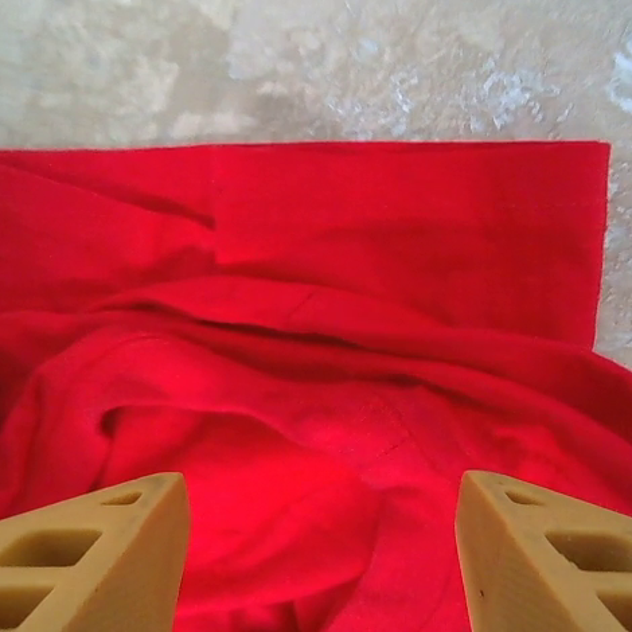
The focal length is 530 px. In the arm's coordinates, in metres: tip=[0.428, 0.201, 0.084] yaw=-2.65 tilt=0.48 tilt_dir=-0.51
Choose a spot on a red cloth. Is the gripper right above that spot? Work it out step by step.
Red cloth: at (320, 330)
Spot straight below the gripper: (357, 447)
Gap right in the picture ≈ -0.014 m
Gap up in the picture ≈ 0.025 m
Picture right, in the arm's axes = (cos(yaw), sin(yaw)) = (cos(-2.65), sin(-2.65)) = (-0.882, -0.472)
Picture up, in the arm's axes = (-sin(yaw), cos(yaw)) = (0.472, -0.882)
Move = gap right · picture right + gap up · picture up = -0.014 · (-0.882, -0.472) + 0.025 · (0.472, -0.882) = (0.024, -0.015) m
New position = tip + move = (0.428, 0.201) + (0.024, -0.015) = (0.452, 0.186) m
Length of the move = √(0.024² + (-0.015)²) = 0.028 m
Lined up (within 0.02 m)? 0.028 ≥ 0.02, so no
